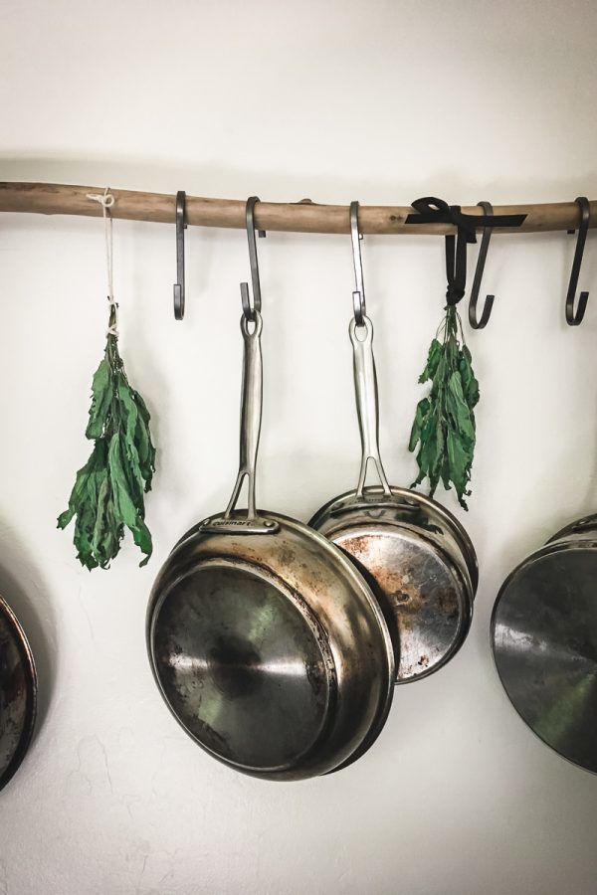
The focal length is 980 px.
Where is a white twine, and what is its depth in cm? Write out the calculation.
Position in the image: (108, 251)
Edge pixels: (104, 189), (116, 338)
Size in the image = √((116 - 104)² + (338 - 189)²) = 149 px
Actual size ≈ 14.7 cm
Distance = focal length · actual size / size in the image = 980 · 14.7 / 149 = 96.7 cm
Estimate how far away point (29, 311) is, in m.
1.033
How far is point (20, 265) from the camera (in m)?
1.031
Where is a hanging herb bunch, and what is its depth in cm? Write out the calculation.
Position in the image: (111, 459)
Edge pixels: (105, 567), (108, 197)
Size in the image = √((108 - 105)² + (567 - 197)²) = 370 px
Actual size ≈ 36.5 cm
Distance = focal length · actual size / size in the image = 980 · 36.5 / 370 = 96.7 cm
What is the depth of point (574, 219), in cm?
99.2
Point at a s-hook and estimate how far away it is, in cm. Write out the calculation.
Position in the image: (180, 255)
Edge pixels: (178, 319), (181, 190)
Size in the image = √((181 - 178)² + (319 - 190)²) = 129 px
Actual size ≈ 12.7 cm
Distance = focal length · actual size / size in the image = 980 · 12.7 / 129 = 96.5 cm
